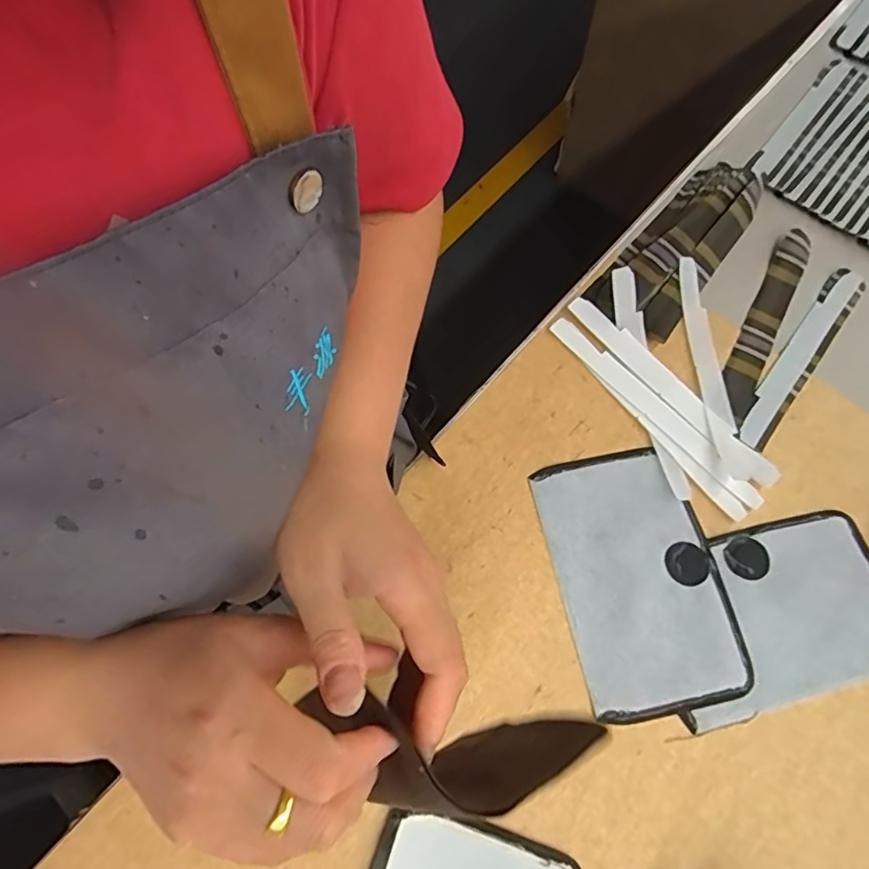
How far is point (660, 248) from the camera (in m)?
0.608
